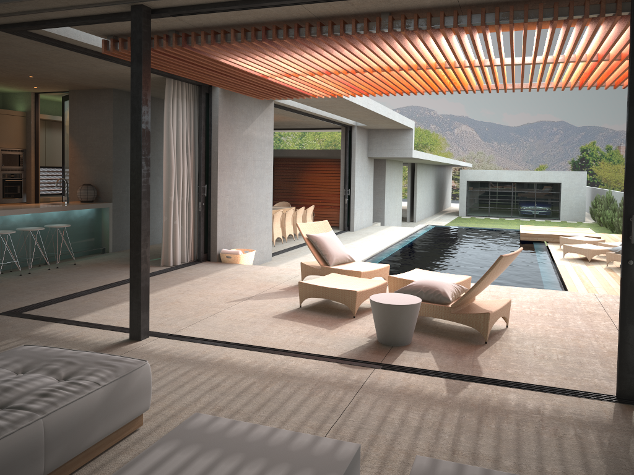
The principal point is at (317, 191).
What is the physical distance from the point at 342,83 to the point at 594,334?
435cm

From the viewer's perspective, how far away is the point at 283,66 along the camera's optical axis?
6.48 m

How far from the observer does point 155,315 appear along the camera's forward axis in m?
5.78

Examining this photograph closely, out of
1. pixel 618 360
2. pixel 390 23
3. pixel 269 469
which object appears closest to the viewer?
pixel 269 469

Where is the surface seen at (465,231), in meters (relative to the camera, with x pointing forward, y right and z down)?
(17.59, 4.77, 1.29)

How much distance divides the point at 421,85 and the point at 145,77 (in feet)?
13.8

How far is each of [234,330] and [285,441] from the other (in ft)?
9.07

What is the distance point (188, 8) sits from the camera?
4.75m

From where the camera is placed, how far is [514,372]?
4283mm

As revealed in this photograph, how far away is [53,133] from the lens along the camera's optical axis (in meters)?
11.4

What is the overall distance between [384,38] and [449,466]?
12.2 feet

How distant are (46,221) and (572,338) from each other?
7.63 meters

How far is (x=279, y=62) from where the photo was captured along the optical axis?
636 cm

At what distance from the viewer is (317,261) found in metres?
7.35

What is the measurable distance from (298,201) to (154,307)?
53.6ft

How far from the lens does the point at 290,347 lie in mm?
4787

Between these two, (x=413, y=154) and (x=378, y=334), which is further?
(x=413, y=154)

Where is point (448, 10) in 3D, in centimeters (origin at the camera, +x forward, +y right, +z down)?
(476, 114, -158)

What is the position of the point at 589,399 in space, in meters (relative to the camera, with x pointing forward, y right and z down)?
(3.75, 1.86, 1.42)

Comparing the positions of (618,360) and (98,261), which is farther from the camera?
(98,261)

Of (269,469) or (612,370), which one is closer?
(269,469)

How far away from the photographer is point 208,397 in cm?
367

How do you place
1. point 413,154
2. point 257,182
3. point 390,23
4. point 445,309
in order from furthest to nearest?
point 413,154 > point 257,182 > point 445,309 > point 390,23
